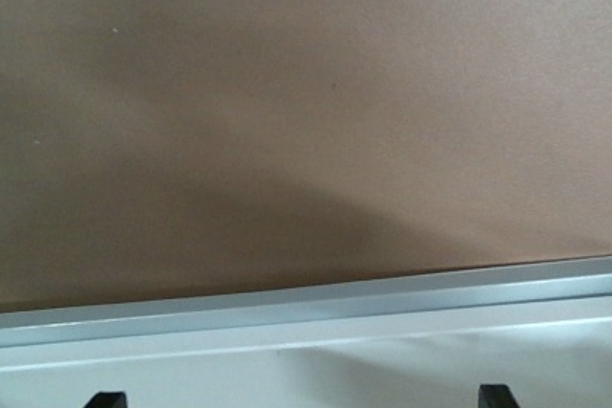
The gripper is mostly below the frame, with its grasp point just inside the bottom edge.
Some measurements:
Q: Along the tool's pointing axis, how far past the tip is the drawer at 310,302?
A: About 31 mm.
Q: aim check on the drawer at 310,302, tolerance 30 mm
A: Yes.
